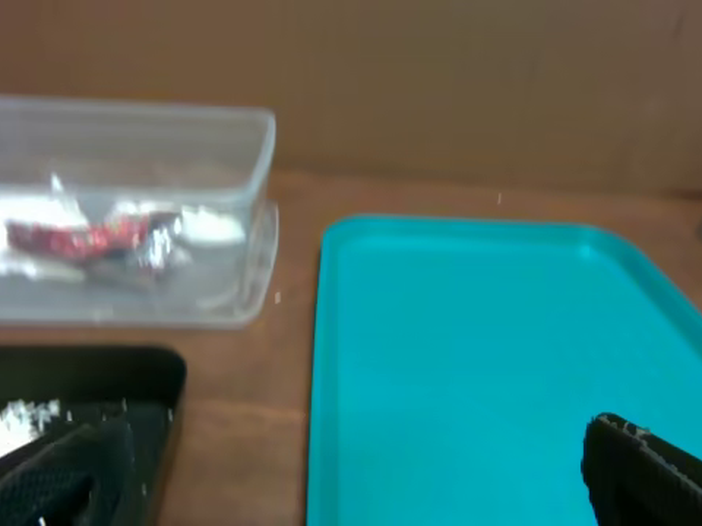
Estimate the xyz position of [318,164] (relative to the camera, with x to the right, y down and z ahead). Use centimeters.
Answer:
(-4.0, -12.3, 59.4)

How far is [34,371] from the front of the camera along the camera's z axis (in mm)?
270

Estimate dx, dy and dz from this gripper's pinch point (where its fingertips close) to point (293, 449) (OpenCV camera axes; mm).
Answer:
(-33, 71, 171)

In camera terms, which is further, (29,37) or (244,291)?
(29,37)

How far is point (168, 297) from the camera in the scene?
36.2cm

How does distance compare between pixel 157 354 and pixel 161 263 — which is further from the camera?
pixel 161 263

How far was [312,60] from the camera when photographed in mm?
526

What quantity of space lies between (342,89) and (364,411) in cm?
38.3

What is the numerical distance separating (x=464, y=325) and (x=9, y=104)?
0.44 m

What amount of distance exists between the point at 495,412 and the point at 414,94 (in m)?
0.38

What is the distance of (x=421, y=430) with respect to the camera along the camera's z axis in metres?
0.28

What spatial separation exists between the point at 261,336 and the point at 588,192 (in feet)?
1.59

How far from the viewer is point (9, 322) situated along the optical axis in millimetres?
338

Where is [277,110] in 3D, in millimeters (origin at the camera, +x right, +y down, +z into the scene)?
(-86, -179, 558)

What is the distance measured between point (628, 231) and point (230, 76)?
18.86 inches

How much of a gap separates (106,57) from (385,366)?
47.0 centimetres

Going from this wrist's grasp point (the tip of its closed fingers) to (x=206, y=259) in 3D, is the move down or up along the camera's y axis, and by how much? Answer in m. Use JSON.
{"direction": "up", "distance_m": 0.037}

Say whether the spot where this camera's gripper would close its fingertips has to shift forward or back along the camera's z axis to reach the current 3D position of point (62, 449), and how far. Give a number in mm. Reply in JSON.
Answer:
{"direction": "back", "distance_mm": 21}

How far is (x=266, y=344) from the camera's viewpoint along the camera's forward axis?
0.34 m

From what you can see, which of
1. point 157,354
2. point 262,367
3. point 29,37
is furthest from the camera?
point 29,37

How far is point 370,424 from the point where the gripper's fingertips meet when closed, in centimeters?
19.7

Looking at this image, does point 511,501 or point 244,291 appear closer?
point 511,501

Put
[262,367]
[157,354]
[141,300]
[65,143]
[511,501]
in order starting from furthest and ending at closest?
[65,143]
[141,300]
[262,367]
[157,354]
[511,501]

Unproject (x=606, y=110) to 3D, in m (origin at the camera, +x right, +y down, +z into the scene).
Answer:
(0.302, -0.181, 0.552)

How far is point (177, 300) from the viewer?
1.184 ft

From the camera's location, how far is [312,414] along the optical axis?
0.27 metres

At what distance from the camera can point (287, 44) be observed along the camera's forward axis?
51.8 centimetres
